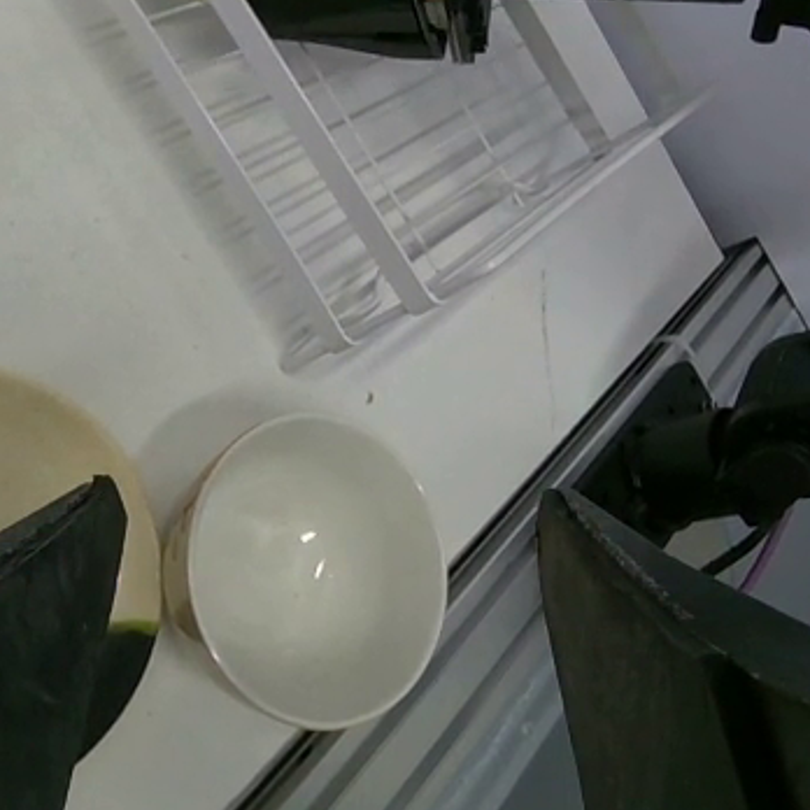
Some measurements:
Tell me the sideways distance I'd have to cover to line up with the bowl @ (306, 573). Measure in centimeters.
2 cm left
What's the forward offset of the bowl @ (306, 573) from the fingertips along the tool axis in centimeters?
Roughly 12 cm
